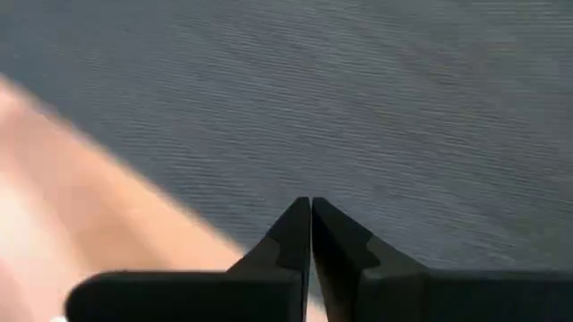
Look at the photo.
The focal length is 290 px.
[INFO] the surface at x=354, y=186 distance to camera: 18.1 centimetres
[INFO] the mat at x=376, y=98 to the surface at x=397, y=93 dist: 1.3 centimetres
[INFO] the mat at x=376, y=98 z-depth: 18.2 centimetres
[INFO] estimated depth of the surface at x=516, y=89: 17.6 centimetres
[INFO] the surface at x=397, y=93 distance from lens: 18.1 centimetres
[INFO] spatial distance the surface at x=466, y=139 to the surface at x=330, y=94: 8.8 centimetres
